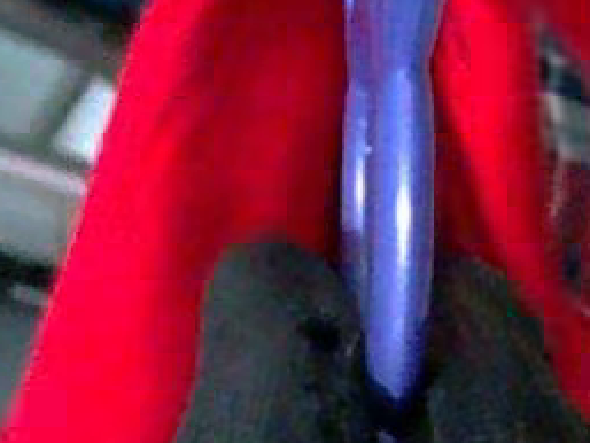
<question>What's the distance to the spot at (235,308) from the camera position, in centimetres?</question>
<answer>7.5</answer>
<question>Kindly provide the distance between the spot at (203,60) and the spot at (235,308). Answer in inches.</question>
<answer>2.0</answer>
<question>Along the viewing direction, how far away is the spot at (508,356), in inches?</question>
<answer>2.8</answer>
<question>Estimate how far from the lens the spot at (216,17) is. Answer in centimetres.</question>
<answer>12.1</answer>
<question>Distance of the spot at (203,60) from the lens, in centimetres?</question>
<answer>11.8</answer>
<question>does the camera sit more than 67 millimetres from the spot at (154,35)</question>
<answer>Yes.</answer>
